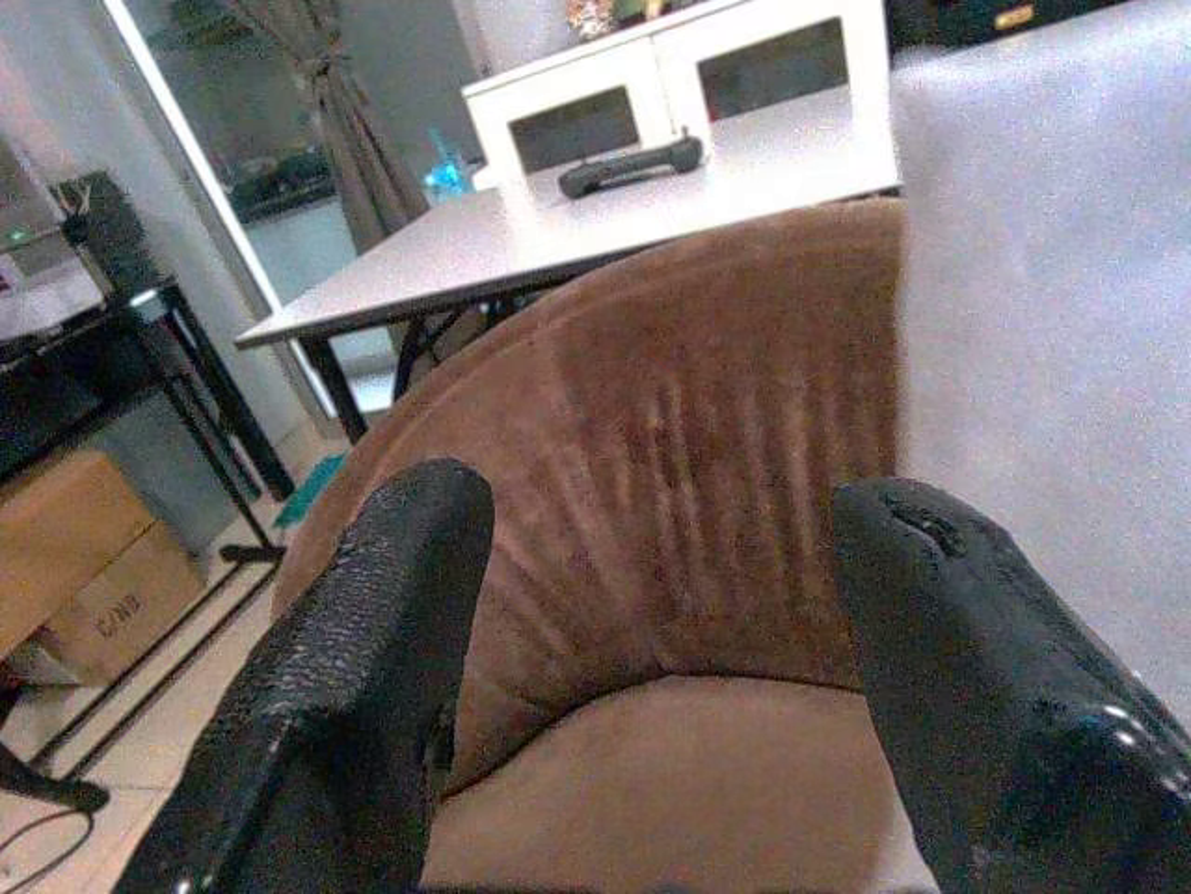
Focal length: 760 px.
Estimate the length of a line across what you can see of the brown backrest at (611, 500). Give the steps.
Physical size ≈ 37.1 cm
Edge pixels: (558, 290), (657, 676)
Size in the image = √((657 − 558)² + (676 − 290)²) = 398 px
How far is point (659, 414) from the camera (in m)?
0.637
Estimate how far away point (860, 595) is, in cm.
8.9
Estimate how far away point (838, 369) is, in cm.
56.8
